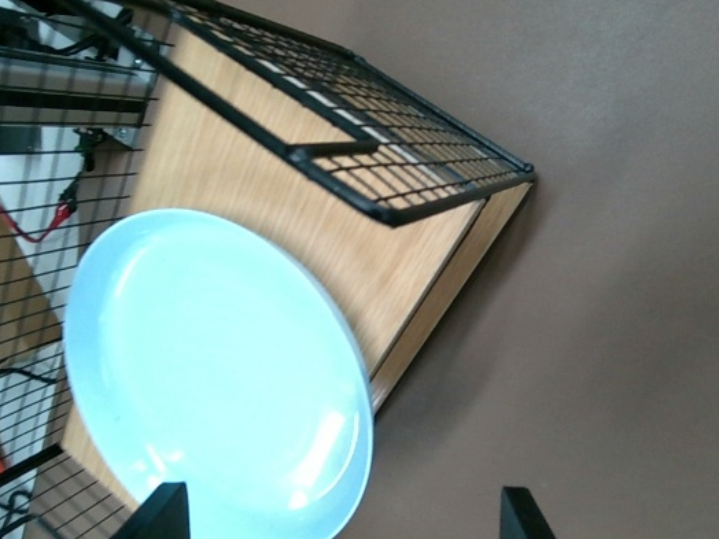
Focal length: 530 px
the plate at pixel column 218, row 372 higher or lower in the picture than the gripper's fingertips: higher
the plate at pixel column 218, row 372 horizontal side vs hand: left
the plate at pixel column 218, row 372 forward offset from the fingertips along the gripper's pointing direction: 11.8 centimetres
